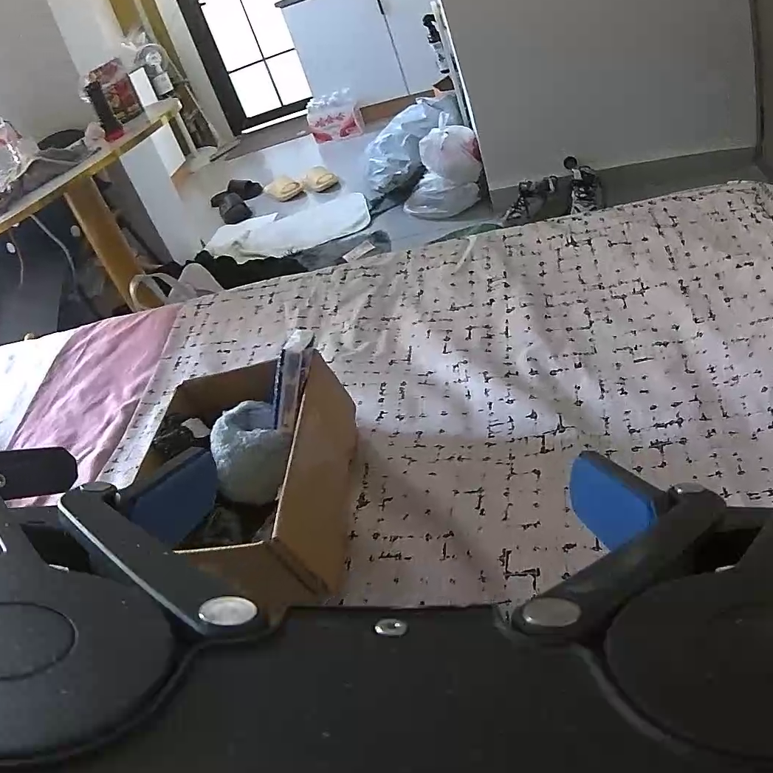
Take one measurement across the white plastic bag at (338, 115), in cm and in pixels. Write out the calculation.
Physical span ≈ 27.0 cm
Edge pixels: (308, 124), (360, 110)
Apparent span = √((360 - 308)² + (124 - 110)²) = 54 px
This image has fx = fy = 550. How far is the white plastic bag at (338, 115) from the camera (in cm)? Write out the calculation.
Distance from the camera = focal length · physical span / apparent span = 550 · 27.0 / 54 = 275.0 cm
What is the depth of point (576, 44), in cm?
136.4
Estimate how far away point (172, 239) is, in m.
1.929
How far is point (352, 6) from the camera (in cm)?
240.7
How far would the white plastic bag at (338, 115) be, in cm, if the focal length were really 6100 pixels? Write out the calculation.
Distance from the camera = focal length · physical span / apparent span = 6100 · 27.0 / 54 = 3050.0 cm
